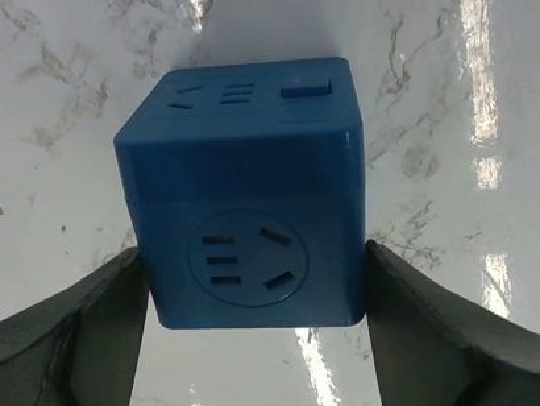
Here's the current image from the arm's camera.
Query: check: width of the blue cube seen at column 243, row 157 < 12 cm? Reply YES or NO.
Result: YES.
